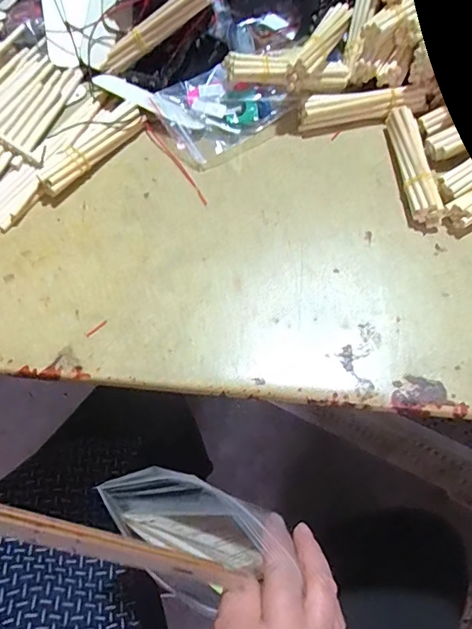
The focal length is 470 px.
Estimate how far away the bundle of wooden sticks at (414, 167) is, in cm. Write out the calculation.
Endpoints: (395, 107), (433, 228)
Physical size ≈ 9.3 cm
Size in the image = sqrt((433 - 395)^2 + (228 - 107)^2) = 127 px
Distance from the camera = focal length * physical size / size in the image = 470 * 9.3 / 127 = 34.4 cm
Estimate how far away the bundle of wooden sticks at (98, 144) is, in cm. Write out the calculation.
Endpoints: (41, 185), (138, 109)
Physical size ≈ 9.7 cm
Size in the image = sqrt((138 - 41)^2 + (185 - 109)^2) = 123 px
Distance from the camera = focal length * physical size / size in the image = 470 * 9.7 / 123 = 37.1 cm
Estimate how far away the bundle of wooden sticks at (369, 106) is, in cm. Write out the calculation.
Endpoints: (298, 116), (426, 102)
Physical size ≈ 10.3 cm
Size in the image = sqrt((426 - 298)^2 + (116 - 102)^2) = 129 px
Distance from the camera = focal length * physical size / size in the image = 470 * 10.3 / 129 = 37.5 cm
